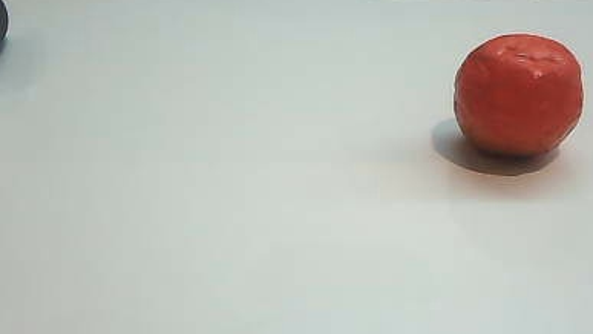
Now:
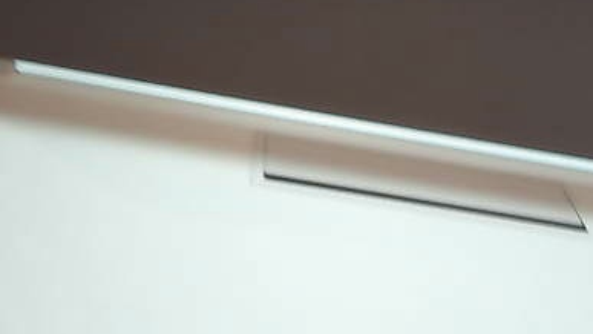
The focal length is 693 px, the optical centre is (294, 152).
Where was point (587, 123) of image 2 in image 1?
out of view
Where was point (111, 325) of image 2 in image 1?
[247, 90]
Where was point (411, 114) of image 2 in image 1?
out of view
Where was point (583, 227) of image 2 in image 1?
out of view
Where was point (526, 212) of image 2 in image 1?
out of view
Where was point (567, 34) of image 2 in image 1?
out of view
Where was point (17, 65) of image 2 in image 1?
out of view
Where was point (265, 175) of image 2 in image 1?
out of view
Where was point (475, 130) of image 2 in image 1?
out of view
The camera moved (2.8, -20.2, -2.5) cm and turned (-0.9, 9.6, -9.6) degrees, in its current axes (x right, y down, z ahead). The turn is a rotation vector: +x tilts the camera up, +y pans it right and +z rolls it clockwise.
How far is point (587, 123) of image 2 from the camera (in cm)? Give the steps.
In image 1: out of view, so can't triangulate
Depth ~ 84.5 cm
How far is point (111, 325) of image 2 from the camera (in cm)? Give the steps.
In image 1: (247, 90)
Lens distortion: small
Without the rotation = (247, 90) rotated by (0.9, -9.6, 9.6) degrees = (141, 60)
Disparity in y = 60 - 325 = -265 px
Pixels from centre = 60 - 152 = -92 px
Depth = (focal length * move down - pixels from centre * move ahead) / disparity = (693 * (-20.2) - (-92) * (-2.5)) / (-265) = (-13998.6 - 230) / (-265) = -14228.6 / (-265) = 53.7 cm
